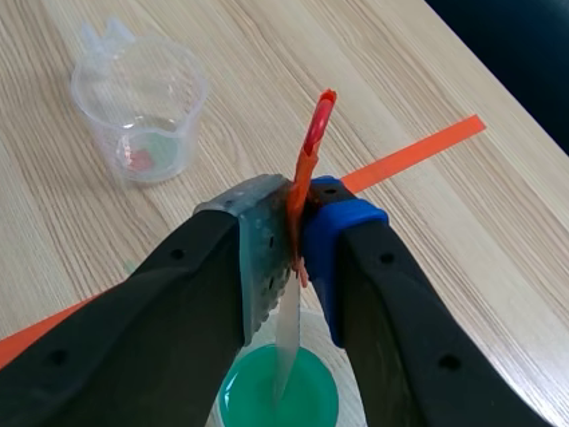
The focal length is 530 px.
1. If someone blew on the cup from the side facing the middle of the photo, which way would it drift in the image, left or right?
left
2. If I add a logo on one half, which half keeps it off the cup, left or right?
right
